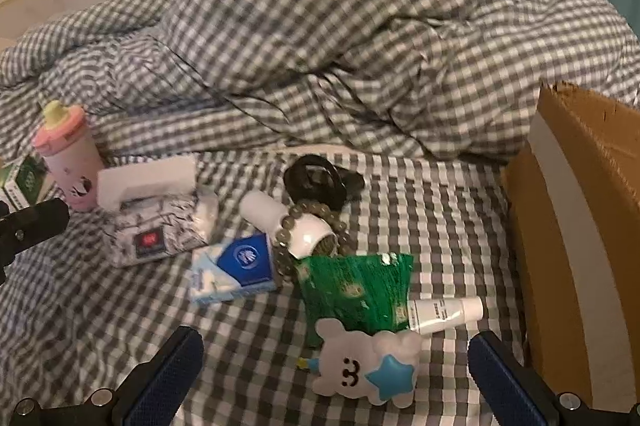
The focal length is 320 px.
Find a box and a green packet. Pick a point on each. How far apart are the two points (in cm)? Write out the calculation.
Box: at (228, 270), depth ≈ 24.5 cm
Green packet: at (361, 291), depth ≈ 21.6 cm
Offset across the image ≈ 10.3 cm
Depth offset = 24.5 − 21.6 = 2.9 cm
Total distance = √(offset across the image² + depth offset²) = √(10.3² + 2.9²) = 10.7 cm
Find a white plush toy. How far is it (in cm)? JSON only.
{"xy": [376, 368], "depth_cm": 17.1}
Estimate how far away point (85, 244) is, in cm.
29.3
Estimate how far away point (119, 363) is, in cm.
20.3
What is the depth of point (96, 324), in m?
0.225
